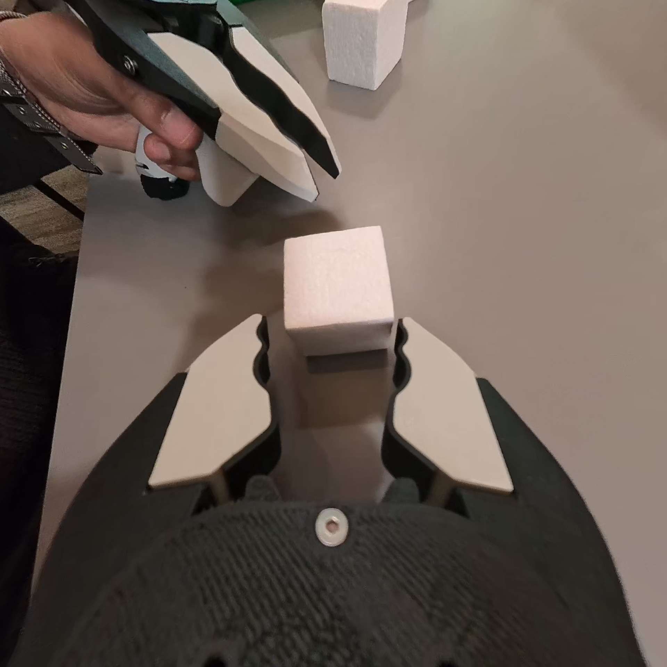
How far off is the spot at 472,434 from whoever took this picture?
2.9 in

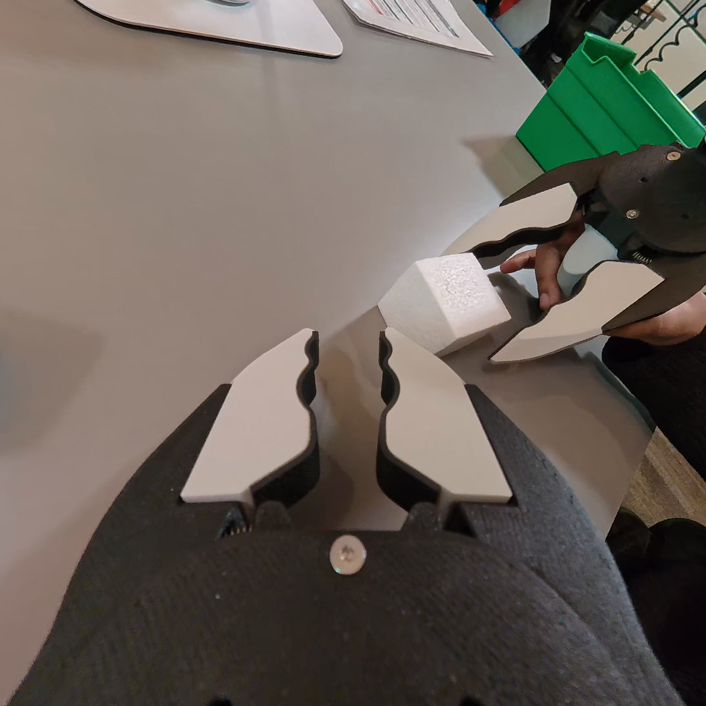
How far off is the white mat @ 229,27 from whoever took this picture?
9.5 in

